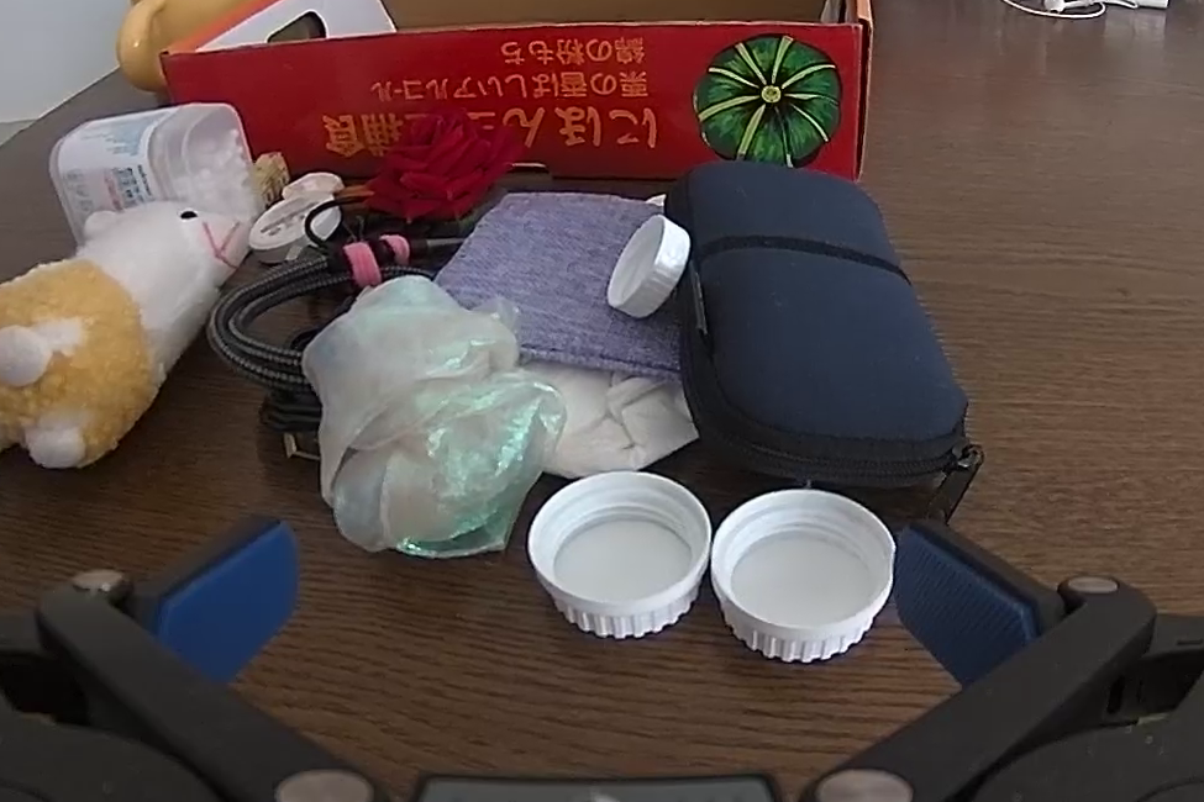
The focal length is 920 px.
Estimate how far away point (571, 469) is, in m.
0.235
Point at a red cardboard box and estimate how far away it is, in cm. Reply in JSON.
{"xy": [634, 51], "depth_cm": 35.1}
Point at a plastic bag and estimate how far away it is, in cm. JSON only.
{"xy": [435, 441], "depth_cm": 20.3}
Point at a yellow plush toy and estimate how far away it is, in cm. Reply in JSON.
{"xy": [57, 357], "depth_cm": 23.4}
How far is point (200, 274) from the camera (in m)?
0.296
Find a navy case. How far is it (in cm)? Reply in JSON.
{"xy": [813, 363], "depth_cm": 21.2}
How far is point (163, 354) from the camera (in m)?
0.276
